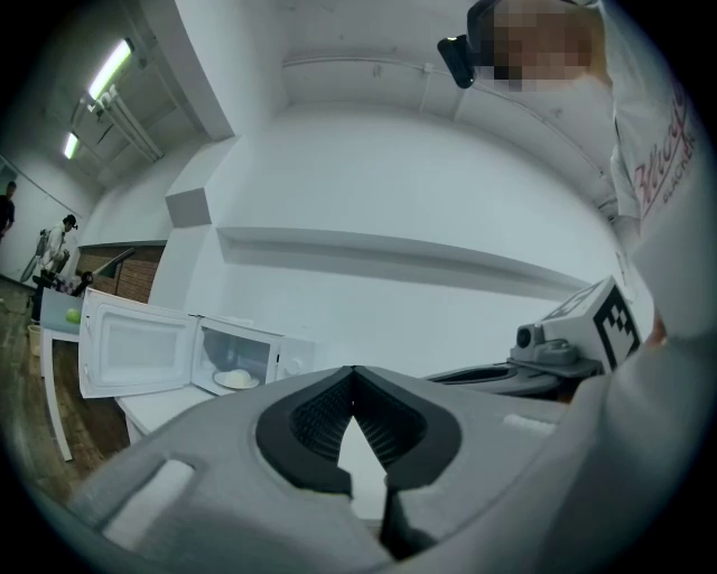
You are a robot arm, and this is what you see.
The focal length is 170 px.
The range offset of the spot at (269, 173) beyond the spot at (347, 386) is 791mm.
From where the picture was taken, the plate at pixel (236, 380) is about 436mm away.
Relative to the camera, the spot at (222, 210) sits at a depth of 791mm.
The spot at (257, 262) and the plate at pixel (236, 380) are 651mm apart.
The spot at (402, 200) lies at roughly 818mm from the camera.
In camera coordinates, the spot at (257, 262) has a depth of 885mm.
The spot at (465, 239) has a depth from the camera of 760mm.
